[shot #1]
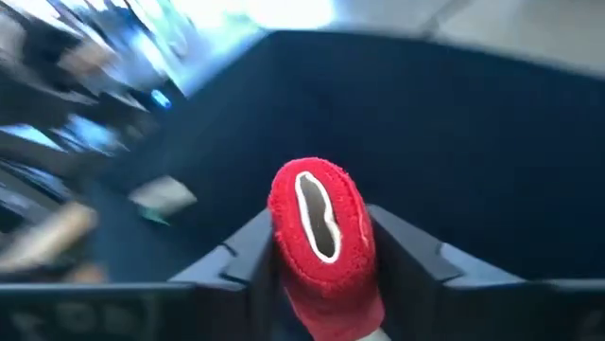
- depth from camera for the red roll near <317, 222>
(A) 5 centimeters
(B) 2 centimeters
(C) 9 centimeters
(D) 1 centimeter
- (C)
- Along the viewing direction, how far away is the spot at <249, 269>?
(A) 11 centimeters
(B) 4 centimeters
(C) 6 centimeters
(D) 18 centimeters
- (C)
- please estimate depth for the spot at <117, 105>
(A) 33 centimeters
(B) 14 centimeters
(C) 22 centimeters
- (A)
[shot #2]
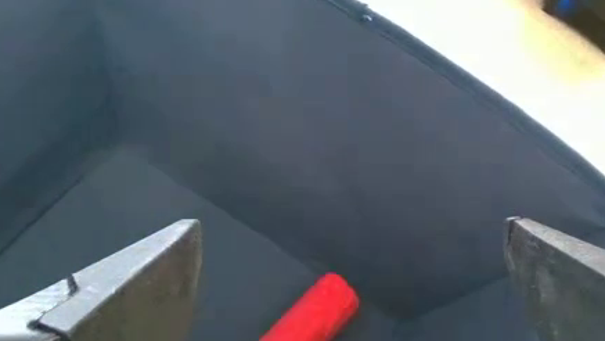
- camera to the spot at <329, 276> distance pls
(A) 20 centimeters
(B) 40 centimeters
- (B)
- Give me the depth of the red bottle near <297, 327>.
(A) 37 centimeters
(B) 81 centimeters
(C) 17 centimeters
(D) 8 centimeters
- (A)
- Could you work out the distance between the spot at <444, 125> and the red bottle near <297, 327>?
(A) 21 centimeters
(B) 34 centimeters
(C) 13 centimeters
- (A)
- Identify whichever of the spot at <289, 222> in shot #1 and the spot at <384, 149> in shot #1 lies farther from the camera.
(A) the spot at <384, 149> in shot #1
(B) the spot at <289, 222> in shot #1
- (A)
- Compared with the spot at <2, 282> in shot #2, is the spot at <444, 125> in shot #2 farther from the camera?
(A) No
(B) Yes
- (A)
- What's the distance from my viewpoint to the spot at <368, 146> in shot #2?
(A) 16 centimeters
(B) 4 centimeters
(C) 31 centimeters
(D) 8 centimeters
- (C)
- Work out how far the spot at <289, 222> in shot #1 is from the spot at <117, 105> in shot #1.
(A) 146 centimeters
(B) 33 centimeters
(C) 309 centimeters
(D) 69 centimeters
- (B)
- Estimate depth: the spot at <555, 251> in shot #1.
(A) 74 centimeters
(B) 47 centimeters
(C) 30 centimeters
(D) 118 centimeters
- (C)
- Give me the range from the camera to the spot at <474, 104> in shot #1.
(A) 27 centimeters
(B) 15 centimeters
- (A)
